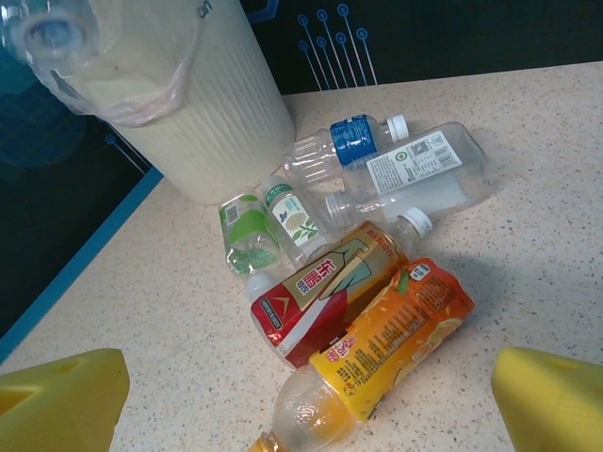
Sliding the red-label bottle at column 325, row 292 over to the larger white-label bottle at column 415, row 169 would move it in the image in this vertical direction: up.
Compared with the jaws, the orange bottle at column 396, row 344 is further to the right in the image.
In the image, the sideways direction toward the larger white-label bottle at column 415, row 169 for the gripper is right.
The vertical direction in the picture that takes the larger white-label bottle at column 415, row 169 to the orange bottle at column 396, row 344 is down.
